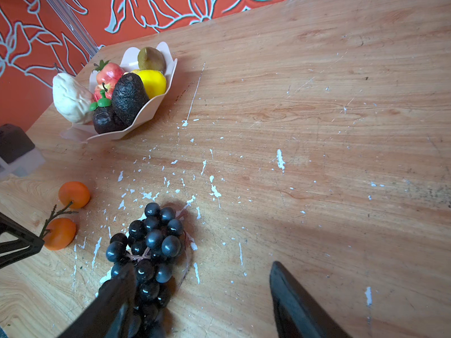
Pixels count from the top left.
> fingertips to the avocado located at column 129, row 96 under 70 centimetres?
yes
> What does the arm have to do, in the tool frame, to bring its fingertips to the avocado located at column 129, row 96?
11.4 centimetres left, 4.6 centimetres up and 23.3 centimetres forward
